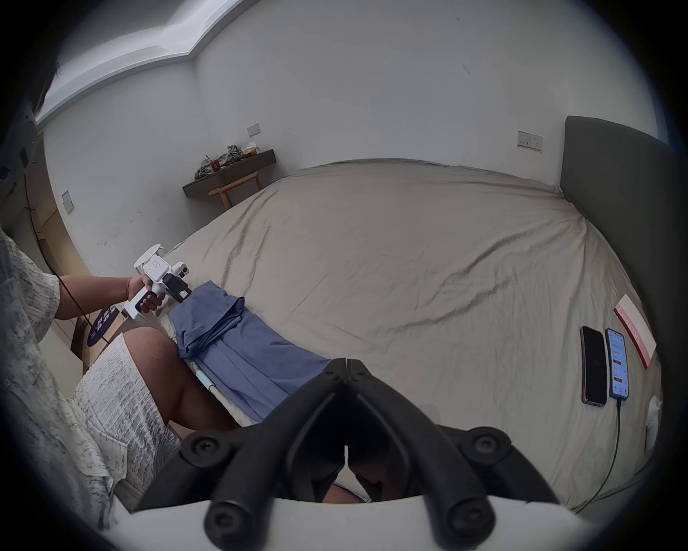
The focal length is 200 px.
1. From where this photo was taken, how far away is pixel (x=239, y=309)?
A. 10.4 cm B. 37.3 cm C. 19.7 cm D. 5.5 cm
B
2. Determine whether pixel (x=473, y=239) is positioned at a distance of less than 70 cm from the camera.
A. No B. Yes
B
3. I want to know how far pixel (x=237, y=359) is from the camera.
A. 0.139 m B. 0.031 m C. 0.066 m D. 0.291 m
D
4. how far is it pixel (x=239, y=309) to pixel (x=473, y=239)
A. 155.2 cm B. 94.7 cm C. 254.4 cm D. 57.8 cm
D
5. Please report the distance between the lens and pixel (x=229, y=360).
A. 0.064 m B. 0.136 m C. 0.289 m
C
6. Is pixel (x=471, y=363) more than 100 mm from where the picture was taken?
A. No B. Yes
B
